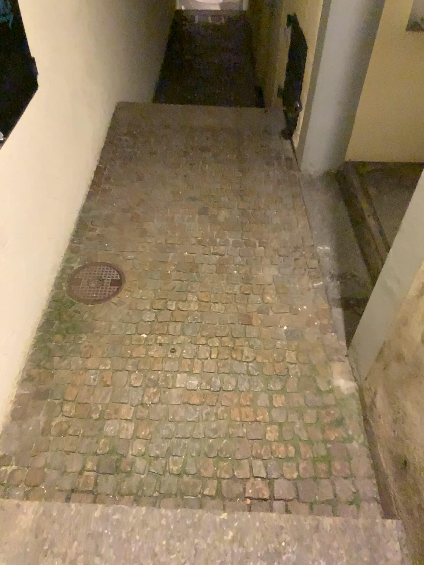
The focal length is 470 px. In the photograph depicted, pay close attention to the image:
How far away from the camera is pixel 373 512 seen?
1.52 m

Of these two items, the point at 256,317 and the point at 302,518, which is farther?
the point at 256,317

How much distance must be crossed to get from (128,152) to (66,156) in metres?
0.88

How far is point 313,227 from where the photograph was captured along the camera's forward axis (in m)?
2.70

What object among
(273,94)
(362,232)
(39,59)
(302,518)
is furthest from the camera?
(273,94)

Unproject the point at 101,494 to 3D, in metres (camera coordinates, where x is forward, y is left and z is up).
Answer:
(1.65, 0.39, -0.77)

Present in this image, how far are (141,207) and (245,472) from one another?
169 centimetres

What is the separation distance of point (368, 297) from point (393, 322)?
0.20 metres

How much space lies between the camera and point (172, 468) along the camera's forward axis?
1.73 m

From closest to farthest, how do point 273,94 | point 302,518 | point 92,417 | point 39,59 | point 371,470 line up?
point 302,518
point 371,470
point 92,417
point 39,59
point 273,94

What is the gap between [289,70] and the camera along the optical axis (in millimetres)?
3359

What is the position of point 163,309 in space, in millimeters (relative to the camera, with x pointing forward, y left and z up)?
(2275, 233, -158)

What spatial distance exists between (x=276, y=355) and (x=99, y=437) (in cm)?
82

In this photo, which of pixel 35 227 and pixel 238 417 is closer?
pixel 238 417

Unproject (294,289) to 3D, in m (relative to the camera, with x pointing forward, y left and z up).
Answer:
(2.38, -0.42, -0.06)

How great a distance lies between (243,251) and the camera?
2.57 meters

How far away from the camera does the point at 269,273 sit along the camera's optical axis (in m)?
2.45

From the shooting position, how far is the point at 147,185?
2992mm

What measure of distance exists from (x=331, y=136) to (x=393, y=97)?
40 centimetres

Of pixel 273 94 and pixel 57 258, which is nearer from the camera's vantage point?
pixel 57 258

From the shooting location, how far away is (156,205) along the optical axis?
9.36ft

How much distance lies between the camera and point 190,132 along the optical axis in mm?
3502

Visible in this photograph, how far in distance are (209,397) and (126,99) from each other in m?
3.14
